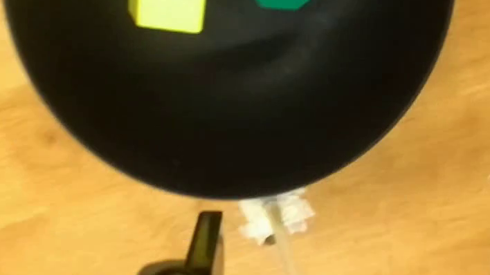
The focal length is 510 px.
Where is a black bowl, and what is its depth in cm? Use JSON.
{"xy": [230, 110], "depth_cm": 26.5}
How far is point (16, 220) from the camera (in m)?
0.300
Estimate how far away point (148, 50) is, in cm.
25.3
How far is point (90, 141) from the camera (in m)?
0.210
